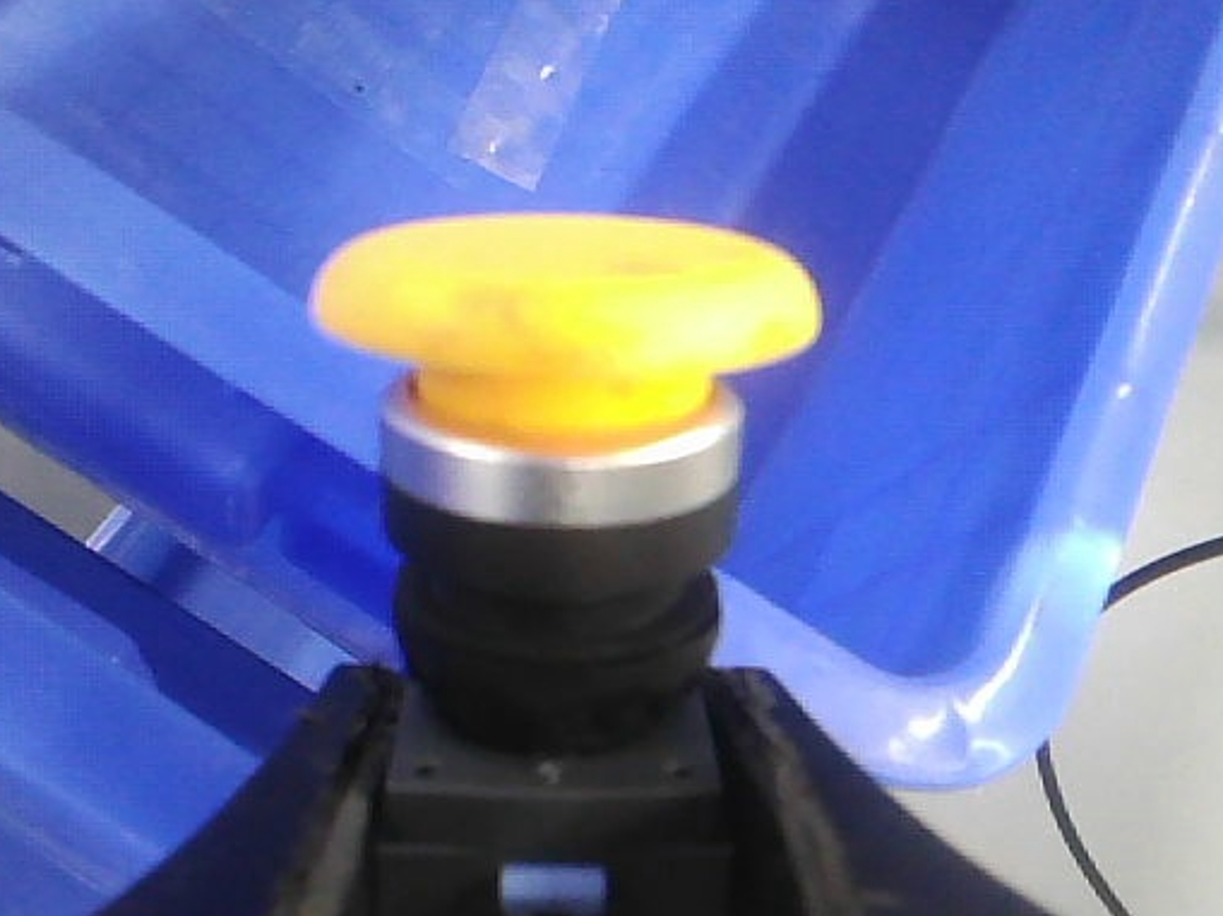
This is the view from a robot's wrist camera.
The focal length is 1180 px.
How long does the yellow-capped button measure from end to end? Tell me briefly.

The estimate for the length of the yellow-capped button is 4.0 centimeters.

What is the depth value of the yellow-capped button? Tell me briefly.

The camera sees the yellow-capped button at a depth of 8.8 centimeters.

